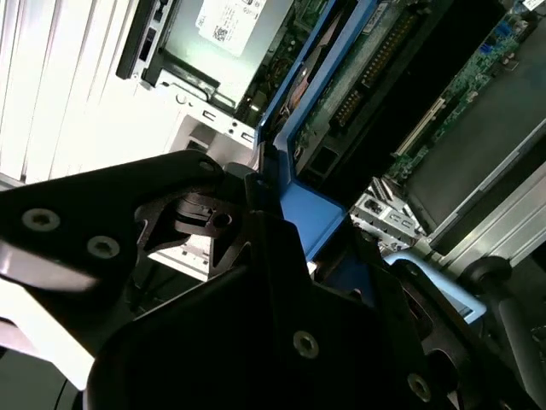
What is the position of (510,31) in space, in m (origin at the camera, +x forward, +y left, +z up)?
(0.384, -0.274, 0.198)

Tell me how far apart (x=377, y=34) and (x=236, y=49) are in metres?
0.181

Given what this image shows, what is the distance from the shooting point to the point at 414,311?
112 millimetres

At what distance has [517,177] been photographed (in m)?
0.305

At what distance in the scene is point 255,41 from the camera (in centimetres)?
27.4

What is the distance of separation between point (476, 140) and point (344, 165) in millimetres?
333

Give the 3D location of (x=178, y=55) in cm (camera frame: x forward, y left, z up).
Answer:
(28.0, 7.8, 12.4)

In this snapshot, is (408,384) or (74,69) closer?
(408,384)

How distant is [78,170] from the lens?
20.35 inches

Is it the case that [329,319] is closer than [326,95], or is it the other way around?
[329,319]

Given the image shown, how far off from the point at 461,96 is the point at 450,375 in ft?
1.367

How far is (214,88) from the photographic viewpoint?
0.291m

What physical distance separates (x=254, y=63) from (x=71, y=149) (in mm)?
361

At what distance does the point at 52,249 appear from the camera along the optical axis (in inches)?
2.46

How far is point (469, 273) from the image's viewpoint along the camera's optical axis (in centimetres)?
57.3

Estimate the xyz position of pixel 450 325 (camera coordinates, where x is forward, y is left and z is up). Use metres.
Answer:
(0.103, -0.055, -0.037)

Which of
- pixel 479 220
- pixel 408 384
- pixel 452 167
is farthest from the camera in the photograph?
pixel 452 167

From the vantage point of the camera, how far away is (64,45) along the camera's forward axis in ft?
1.409

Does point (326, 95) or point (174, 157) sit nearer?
point (174, 157)

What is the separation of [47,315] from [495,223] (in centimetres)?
61.1

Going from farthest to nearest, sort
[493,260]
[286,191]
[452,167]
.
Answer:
[493,260]
[452,167]
[286,191]

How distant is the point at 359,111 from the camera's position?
0.121 meters

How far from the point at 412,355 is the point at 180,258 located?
55.2 cm
